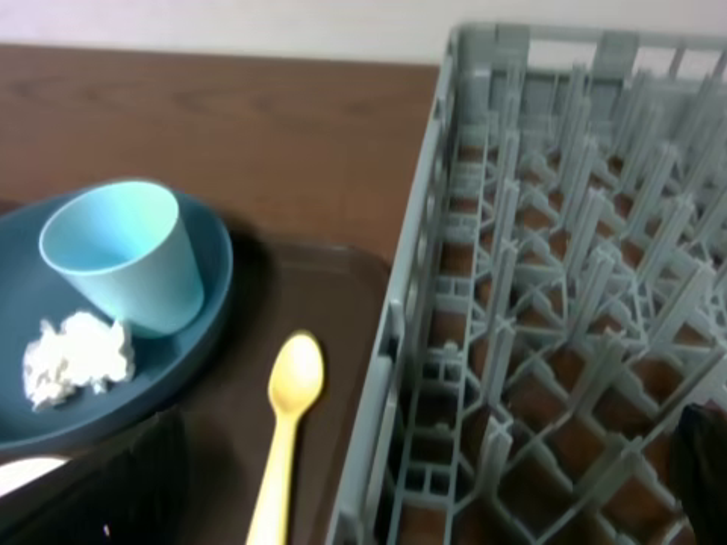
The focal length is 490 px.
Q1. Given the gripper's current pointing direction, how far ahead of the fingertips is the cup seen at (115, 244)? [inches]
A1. Roughly 8.7 in.

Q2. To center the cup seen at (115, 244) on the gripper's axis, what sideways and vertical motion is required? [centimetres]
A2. The sideways and vertical offset from the gripper's axis to the cup seen at (115, 244) is 20.0 cm left and 4.5 cm down.

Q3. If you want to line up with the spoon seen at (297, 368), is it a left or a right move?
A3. I'd say left.

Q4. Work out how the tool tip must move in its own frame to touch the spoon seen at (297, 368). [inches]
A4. It's 3.2 in left, 4.5 in down and 7.3 in forward.

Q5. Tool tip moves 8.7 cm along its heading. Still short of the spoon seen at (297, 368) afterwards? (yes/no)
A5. yes

